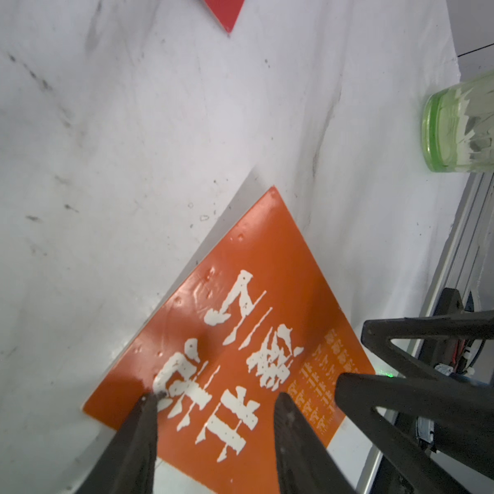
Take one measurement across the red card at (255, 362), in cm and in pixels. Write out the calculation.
Actual size ≈ 10.5 cm
Opposite edges: (167, 461), (326, 283)
Apparent size = √((326 - 167)² + (461 - 283)²) = 239 px
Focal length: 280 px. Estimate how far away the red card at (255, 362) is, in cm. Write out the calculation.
Depth = focal length × actual size / apparent size = 280 × 10.5 / 239 = 12.3 cm
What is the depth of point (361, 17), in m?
0.148
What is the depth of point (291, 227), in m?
0.128
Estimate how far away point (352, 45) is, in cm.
14.5
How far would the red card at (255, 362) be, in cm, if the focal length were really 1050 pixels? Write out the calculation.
Depth = focal length × actual size / apparent size = 1050 × 10.5 / 239 = 46.1 cm
